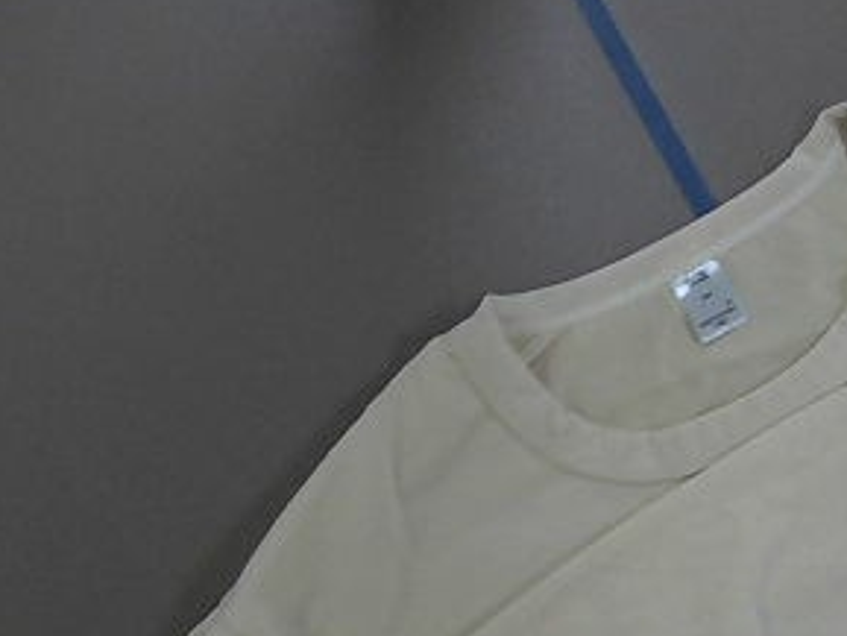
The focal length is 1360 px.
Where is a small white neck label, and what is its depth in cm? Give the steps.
Pixel: (704, 288)
Edges: (693, 271), (726, 336)
Size in pixels = √((726 - 693)² + (336 - 271)²) = 73 px
True size ≈ 2.7 cm
Distance = focal length × true size / size in pixels = 1360 × 2.7 / 73 = 50.3 cm
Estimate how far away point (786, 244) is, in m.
0.506
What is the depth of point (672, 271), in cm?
49.6
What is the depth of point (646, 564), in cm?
46.0
